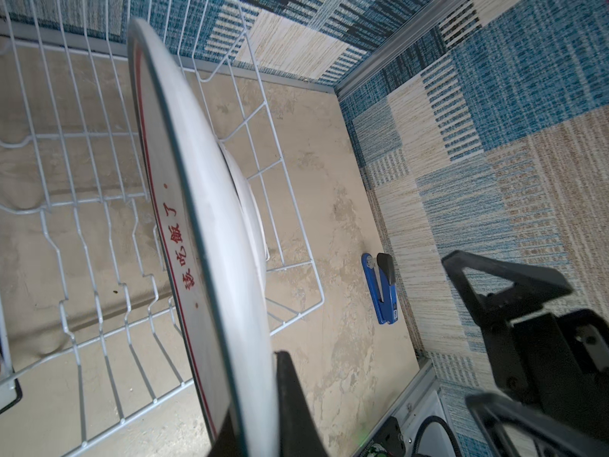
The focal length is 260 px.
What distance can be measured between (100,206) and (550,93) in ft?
2.425

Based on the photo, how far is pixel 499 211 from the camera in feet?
1.907

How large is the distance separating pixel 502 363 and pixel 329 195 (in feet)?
1.416

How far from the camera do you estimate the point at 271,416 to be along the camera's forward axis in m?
0.061

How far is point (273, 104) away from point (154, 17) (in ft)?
0.828

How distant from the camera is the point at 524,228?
0.560 m

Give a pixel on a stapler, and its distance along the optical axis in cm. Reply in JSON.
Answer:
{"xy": [383, 290], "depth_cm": 61.5}

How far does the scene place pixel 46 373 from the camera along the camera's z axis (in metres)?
0.238

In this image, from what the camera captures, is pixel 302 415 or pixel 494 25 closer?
pixel 302 415

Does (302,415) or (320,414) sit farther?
(320,414)

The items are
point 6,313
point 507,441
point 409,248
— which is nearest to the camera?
point 507,441

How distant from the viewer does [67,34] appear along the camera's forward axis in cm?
31.0

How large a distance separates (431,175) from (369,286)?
289 millimetres

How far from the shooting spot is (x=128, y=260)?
307 millimetres

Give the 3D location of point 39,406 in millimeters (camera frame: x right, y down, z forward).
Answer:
(-271, 172, 231)

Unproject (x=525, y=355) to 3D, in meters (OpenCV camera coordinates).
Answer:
(0.162, 0.088, 0.218)

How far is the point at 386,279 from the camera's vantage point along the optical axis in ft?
1.982

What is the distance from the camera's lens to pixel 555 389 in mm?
196
